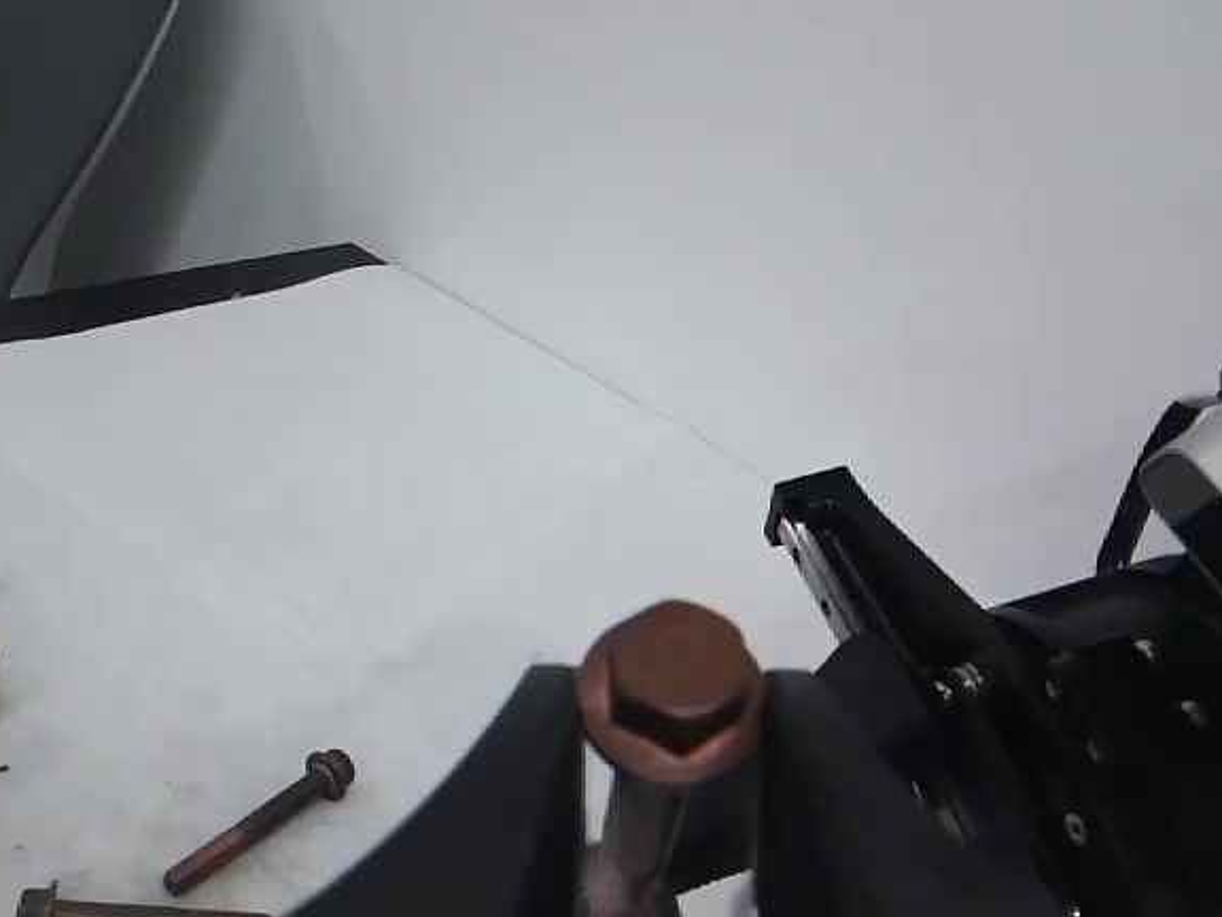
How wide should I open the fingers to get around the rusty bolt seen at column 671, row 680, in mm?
18mm

